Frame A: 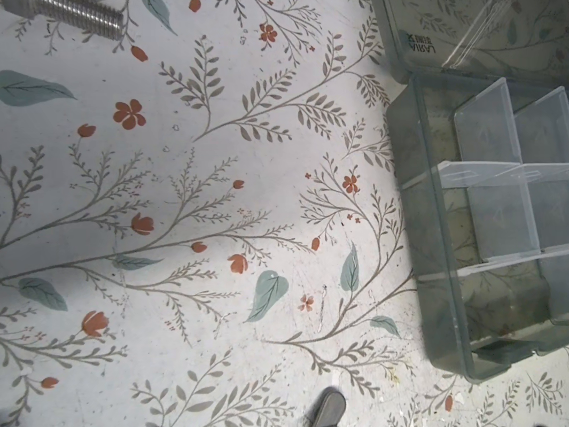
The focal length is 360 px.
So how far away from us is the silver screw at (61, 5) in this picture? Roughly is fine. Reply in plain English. 22 centimetres or so.
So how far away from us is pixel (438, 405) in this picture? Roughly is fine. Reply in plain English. Estimated at 24 centimetres.
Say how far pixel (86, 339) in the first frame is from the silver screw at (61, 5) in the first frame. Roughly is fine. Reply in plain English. ~16 centimetres
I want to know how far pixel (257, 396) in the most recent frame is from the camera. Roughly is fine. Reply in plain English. About 21 centimetres.
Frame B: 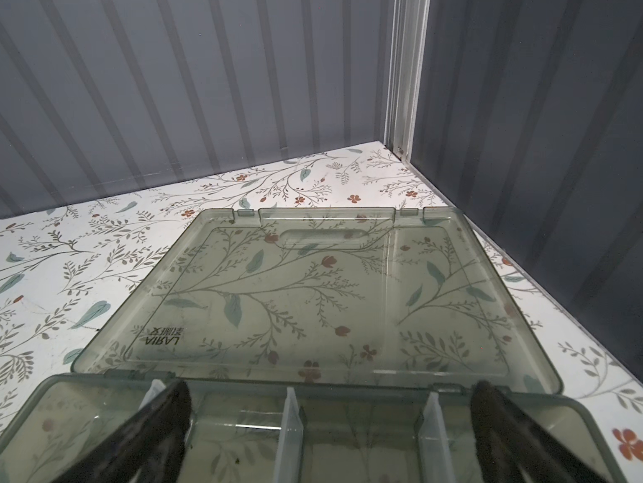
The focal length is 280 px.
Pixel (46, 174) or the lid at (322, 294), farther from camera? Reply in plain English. Pixel (46, 174) is the farther one.
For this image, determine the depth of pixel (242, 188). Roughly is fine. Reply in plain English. Approximately 40 centimetres.
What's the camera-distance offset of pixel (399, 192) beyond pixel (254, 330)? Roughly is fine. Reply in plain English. About 12 centimetres further away.
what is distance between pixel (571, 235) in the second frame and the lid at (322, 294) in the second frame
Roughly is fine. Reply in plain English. I get 24 centimetres.
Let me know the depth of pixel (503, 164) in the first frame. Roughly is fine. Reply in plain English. 24 centimetres from the camera.
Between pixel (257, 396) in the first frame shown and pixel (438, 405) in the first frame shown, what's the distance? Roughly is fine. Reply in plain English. Roughly 14 centimetres in a straight line.
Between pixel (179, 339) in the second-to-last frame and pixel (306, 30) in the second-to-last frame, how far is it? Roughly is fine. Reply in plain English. Straight line: 22 centimetres.
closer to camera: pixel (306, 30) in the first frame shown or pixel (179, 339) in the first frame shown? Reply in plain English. Pixel (179, 339) in the first frame shown sits closer.
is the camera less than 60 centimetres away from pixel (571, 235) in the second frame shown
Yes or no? Yes
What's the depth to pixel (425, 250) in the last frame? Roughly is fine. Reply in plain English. Its depth is about 29 centimetres.
